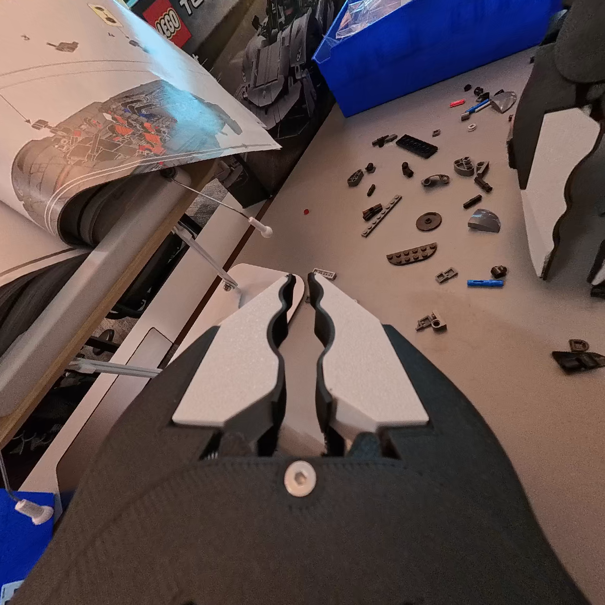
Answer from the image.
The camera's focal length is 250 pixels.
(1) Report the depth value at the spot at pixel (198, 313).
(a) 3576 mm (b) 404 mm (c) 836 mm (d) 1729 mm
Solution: b
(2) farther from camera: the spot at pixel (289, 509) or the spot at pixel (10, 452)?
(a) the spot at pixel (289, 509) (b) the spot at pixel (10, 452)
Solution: b
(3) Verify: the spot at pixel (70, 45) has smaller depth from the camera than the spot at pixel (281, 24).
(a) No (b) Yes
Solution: b
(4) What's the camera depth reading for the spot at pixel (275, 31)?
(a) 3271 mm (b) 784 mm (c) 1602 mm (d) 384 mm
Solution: d
